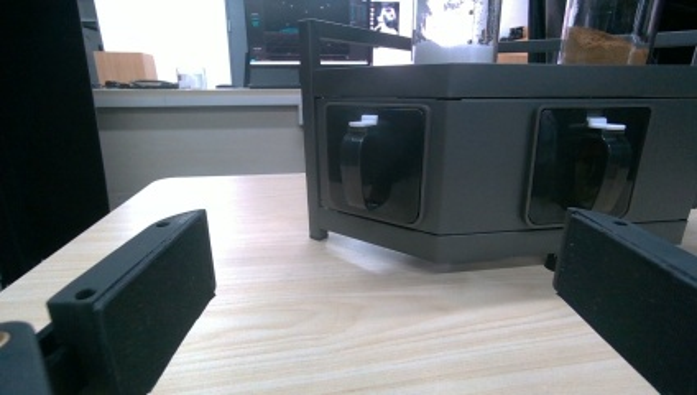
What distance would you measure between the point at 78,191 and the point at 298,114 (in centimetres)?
86.0

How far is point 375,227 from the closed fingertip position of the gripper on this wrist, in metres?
0.123

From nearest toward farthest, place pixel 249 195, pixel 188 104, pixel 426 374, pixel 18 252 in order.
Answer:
pixel 426 374 < pixel 249 195 < pixel 18 252 < pixel 188 104

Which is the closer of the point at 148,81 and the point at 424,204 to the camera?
the point at 424,204

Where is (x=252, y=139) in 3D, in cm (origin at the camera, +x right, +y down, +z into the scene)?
(-42.4, -26.0, 157.5)

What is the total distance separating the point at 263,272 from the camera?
23.0 centimetres

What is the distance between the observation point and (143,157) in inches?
60.03

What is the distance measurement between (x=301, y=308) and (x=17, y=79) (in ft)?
4.432

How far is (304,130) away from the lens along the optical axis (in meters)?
0.255

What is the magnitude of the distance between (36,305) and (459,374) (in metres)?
0.221

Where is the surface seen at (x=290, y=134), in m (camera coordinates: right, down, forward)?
(-0.260, -0.285, 1.593)

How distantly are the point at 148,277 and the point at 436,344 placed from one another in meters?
0.134

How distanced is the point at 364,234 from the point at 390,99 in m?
0.090

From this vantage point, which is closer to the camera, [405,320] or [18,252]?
[405,320]

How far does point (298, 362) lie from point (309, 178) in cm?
13.9

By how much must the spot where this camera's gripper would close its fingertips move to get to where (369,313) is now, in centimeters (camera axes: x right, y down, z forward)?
(0.1, 5.3, 7.2)

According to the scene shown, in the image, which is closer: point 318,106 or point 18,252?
point 318,106

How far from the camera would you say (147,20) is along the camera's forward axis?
367.5 cm

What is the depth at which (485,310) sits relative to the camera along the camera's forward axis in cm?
18.9

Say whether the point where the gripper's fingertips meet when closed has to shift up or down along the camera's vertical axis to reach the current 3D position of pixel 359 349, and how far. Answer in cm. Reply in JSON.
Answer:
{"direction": "down", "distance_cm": 6.0}

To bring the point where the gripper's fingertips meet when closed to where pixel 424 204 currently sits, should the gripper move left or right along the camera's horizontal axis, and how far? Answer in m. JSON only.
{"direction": "right", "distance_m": 0.035}

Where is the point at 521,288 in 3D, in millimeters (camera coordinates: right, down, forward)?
(103, 54, 212)

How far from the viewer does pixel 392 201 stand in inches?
8.70

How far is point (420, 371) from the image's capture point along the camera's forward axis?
147mm

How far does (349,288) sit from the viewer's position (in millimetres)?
211

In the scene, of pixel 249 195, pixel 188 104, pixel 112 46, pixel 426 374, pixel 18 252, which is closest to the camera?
pixel 426 374

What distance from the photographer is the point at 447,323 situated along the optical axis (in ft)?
0.582
